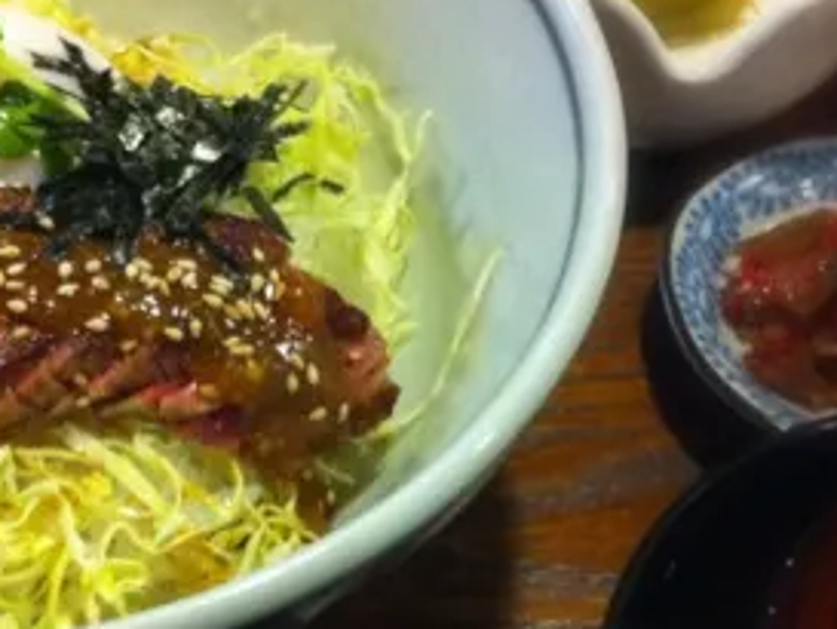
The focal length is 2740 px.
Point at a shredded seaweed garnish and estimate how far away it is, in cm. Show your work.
Location: (154, 154)
Opposite edges: (44, 161), (305, 127)
Size in pixels = √((305 − 44)² + (161 − 127)²) = 263 px
True size ≈ 4.1 cm
Distance from the camera = focal length × true size / size in pixels = 2740 × 4.1 / 263 = 42.7 cm
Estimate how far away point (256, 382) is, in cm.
40.6
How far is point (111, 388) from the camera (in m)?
0.41
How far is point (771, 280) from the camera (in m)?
0.48
